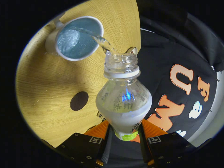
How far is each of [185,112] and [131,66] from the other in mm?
858

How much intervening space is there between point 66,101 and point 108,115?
21.4 cm

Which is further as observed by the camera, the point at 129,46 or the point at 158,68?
the point at 158,68

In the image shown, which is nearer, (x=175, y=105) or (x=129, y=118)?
(x=129, y=118)

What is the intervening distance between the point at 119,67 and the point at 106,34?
233mm

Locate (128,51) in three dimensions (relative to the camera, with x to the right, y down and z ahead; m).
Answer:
(0.091, -0.239, 0.431)

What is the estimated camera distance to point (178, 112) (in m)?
0.465

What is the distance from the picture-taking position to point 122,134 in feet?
0.346

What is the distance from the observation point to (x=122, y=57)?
0.200 ft

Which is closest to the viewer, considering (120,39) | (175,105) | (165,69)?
(120,39)

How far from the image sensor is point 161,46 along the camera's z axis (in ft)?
2.105

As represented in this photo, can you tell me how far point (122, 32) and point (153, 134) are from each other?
391 mm

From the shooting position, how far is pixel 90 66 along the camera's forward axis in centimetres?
24.8

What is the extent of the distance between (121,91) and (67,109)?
0.867 feet

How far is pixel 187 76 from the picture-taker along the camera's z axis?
50.2 centimetres

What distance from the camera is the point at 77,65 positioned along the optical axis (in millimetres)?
196

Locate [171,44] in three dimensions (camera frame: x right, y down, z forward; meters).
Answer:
(0.704, -0.599, 0.606)

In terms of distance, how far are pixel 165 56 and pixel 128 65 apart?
837mm

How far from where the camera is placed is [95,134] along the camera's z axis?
0.082 metres

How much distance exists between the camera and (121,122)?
0.226 ft

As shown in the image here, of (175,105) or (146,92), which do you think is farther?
(175,105)

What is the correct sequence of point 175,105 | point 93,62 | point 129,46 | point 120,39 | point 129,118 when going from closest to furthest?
point 129,118 → point 93,62 → point 120,39 → point 129,46 → point 175,105

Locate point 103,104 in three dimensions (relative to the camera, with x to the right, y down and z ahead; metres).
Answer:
(-0.009, 0.023, 0.074)
